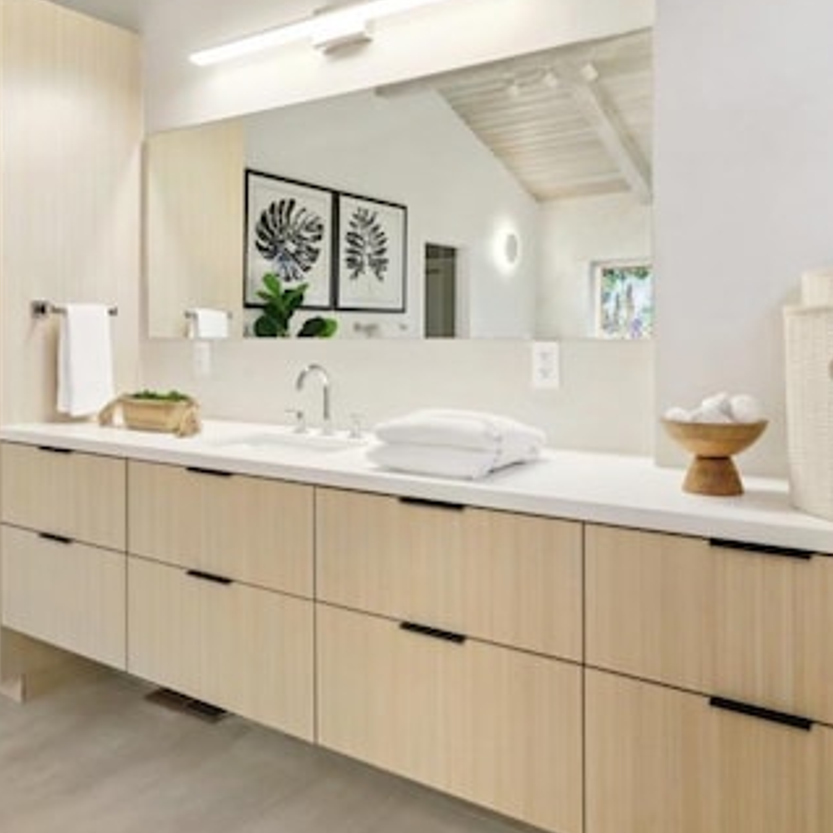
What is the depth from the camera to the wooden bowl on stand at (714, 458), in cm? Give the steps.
Edges: (663, 426), (767, 426)
Real span across the view ≈ 20.2 cm
Span in pixels = 767 - 663 = 104 px
Focal length ≈ 770 px
Distance from the camera = focal length · real span / span in pixels = 770 · 20.2 / 104 = 149.6 cm
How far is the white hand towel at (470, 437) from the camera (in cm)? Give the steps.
Edges: (379, 425), (544, 443)
Real span across the view ≈ 37.8 cm
Span in pixels = √((544 - 379)² + (443 - 425)²) = 166 px
Distance from the camera = focal length · real span / span in pixels = 770 · 37.8 / 166 = 175.3 cm
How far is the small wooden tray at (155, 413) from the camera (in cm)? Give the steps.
Edges: (98, 413), (201, 428)
Real span across the view ≈ 34.1 cm
Span in pixels = √((201 - 98)² + (428 - 413)²) = 104 px
Distance from the camera = focal length · real span / span in pixels = 770 · 34.1 / 104 = 252.5 cm
